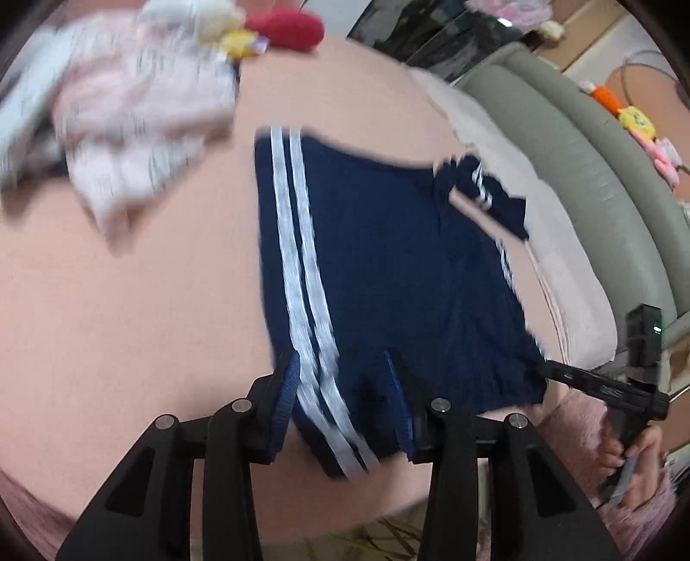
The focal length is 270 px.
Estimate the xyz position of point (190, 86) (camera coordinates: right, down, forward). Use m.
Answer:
(-0.121, -0.165, 0.146)

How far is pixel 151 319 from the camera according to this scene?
0.119 m

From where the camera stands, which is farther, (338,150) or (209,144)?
(338,150)

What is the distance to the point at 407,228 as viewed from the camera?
24.3 centimetres

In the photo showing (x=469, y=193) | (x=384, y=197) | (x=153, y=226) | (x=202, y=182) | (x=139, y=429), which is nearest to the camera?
(x=139, y=429)

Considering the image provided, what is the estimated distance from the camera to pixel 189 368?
0.120 m

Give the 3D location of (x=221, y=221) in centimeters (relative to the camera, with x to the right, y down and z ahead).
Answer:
(-8.1, -4.6, 16.7)

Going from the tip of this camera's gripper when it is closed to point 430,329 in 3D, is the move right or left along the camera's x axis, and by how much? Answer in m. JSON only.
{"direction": "right", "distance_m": 0.072}

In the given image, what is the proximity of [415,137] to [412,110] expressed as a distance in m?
0.200

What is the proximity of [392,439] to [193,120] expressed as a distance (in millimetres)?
273

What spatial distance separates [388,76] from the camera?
0.661 m

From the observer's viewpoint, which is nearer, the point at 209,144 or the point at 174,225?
the point at 174,225

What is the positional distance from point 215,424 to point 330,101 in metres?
0.431

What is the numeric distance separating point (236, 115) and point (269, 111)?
4.7 centimetres

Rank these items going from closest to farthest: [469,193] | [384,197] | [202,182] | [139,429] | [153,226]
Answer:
[139,429] < [153,226] < [202,182] < [384,197] < [469,193]

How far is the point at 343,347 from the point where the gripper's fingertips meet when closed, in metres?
0.029

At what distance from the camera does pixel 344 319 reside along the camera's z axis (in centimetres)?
16.8

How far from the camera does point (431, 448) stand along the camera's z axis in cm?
6.2

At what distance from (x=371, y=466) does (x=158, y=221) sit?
8.15 inches

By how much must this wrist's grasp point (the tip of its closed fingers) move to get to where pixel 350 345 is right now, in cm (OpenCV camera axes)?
(0.8, 0.1, 3.1)

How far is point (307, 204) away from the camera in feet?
0.654

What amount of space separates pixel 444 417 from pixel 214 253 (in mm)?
152

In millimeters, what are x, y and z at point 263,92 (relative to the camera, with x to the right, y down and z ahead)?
(-100, -260, 275)

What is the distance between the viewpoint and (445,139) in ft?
1.745

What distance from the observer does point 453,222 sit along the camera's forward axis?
293 mm

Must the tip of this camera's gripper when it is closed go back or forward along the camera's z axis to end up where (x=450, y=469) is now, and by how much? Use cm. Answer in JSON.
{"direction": "back", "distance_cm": 8.2}

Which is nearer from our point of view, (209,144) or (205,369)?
(205,369)
